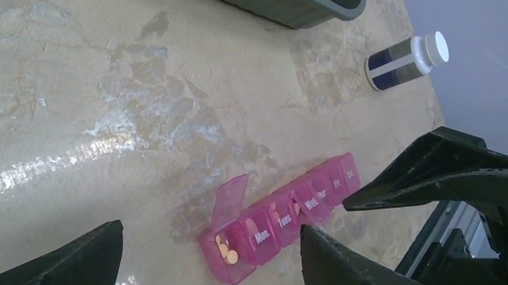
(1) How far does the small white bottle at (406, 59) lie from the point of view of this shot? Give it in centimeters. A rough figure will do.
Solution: 42 cm
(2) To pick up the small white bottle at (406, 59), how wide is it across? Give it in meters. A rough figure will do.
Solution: 0.05 m
